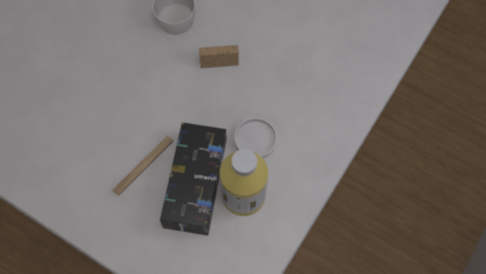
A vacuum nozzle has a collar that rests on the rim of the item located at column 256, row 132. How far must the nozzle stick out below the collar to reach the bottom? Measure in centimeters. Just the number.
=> 0.9
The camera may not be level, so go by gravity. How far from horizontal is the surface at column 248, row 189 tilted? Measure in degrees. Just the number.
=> 56
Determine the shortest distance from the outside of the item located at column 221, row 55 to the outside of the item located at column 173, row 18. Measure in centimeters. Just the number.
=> 5.1
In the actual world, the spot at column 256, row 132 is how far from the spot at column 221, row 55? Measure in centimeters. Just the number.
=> 12.2
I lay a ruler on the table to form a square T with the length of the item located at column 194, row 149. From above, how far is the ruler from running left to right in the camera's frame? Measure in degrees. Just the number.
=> 8
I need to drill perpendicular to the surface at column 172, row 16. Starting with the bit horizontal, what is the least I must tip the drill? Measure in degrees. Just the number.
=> 90
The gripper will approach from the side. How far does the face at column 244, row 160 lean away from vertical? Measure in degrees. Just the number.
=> 90
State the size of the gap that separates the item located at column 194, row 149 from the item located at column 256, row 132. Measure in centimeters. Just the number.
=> 1.1
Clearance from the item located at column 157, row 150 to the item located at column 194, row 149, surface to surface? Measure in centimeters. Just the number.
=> 1.2
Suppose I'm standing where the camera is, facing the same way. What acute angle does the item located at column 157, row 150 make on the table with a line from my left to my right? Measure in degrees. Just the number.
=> 49
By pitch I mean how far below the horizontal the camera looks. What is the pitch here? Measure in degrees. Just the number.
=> 66
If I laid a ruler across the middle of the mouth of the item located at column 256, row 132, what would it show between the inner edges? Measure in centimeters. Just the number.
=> 5.6
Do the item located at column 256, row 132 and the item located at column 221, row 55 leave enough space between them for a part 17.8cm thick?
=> No
